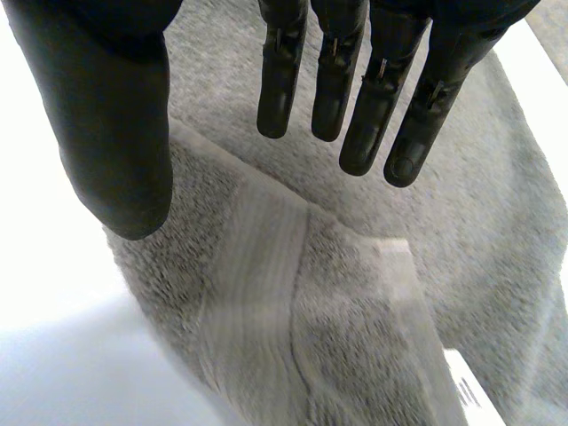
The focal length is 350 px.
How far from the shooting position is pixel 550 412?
0.699 ft
